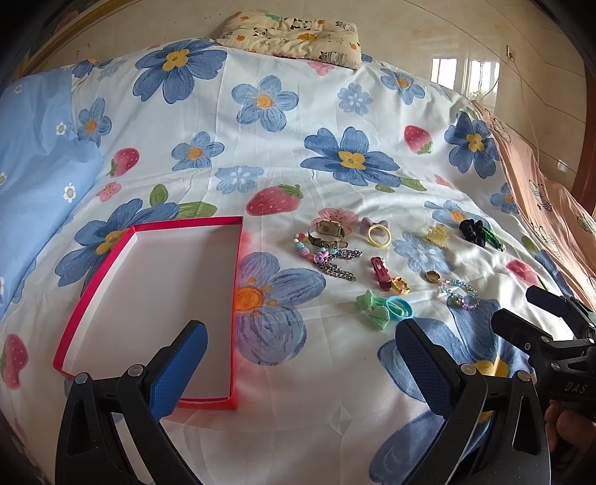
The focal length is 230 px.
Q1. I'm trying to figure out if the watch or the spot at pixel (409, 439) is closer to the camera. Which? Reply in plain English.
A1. It's the spot at pixel (409, 439).

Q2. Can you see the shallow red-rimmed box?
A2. Yep.

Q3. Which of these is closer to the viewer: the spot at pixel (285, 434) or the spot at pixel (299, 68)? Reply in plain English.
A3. The spot at pixel (285, 434) is the nearer one.

